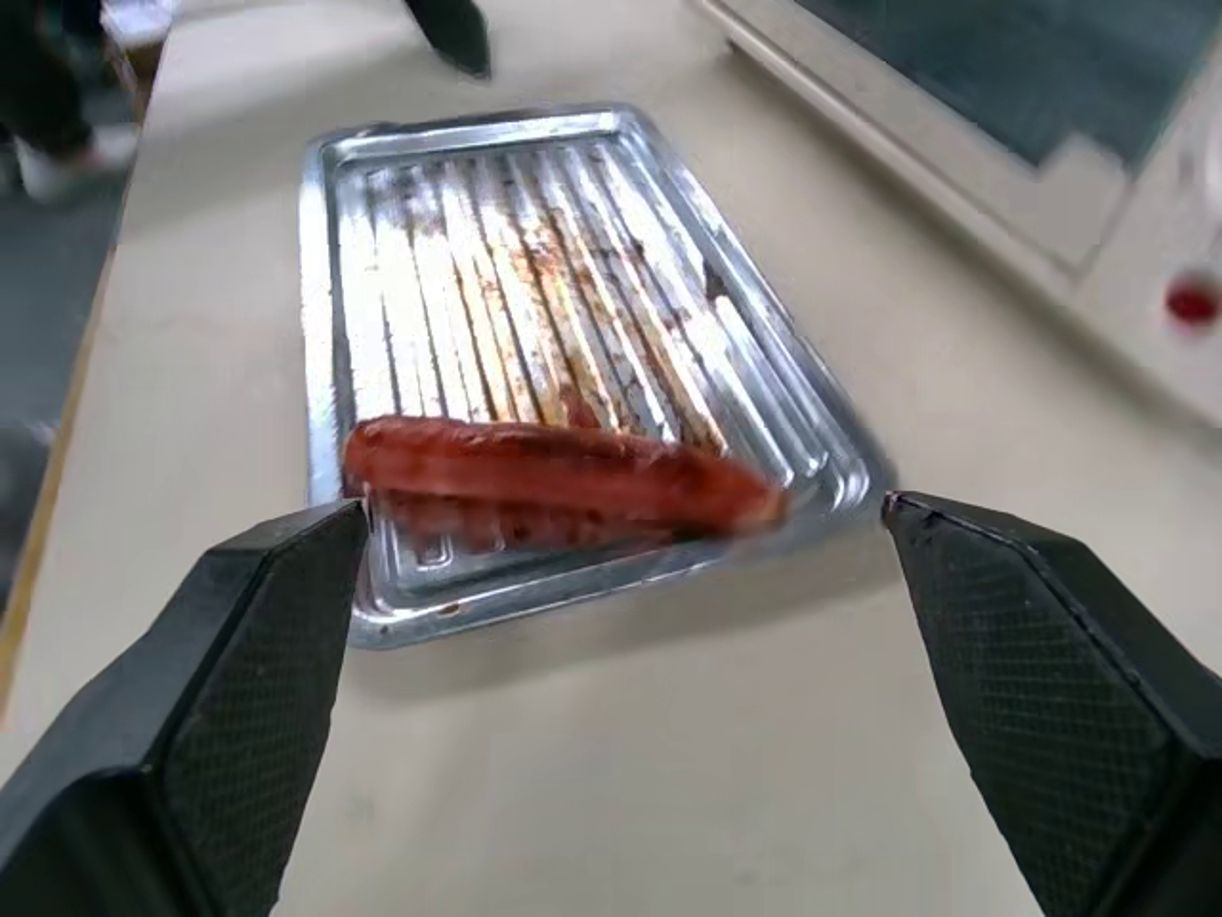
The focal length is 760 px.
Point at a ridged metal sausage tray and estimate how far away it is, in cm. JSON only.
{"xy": [499, 258], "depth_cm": 27.3}
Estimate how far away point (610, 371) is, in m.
0.235
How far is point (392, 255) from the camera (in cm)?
27.2
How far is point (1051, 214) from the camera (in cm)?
21.8
